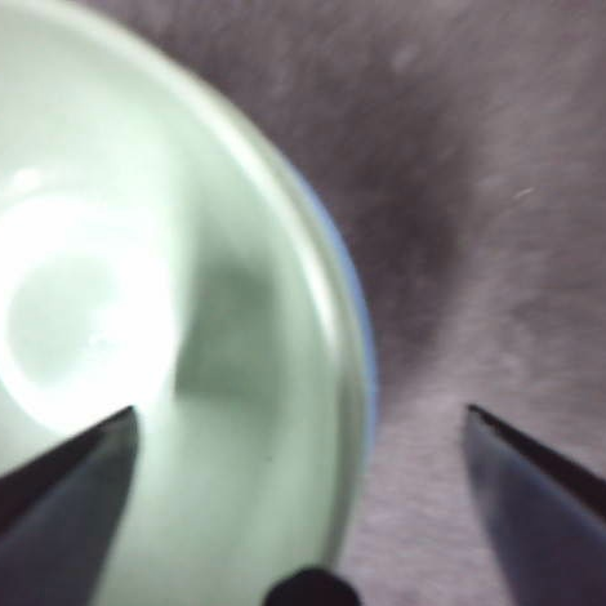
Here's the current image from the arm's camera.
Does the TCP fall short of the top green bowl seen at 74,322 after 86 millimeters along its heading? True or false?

False.

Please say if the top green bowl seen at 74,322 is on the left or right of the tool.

left

